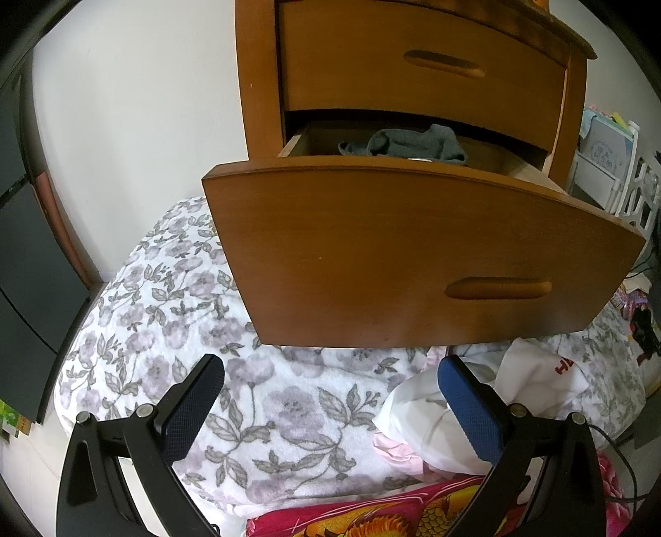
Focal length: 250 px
[request] Find the distance between the wooden nightstand located at (260, 82) and the camera. Roughly is fine.
[reply] about 0.23 m
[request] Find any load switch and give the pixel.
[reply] I can't tell, because I don't see any load switch.
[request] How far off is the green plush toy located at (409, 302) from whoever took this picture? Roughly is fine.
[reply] There isn't a green plush toy in this view.
[request] What depth does the camera see the blanket located at (174, 289) at? Roughly is fine.
[reply] about 0.41 m
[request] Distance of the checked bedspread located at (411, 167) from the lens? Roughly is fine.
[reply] This photo doesn't show any checked bedspread.
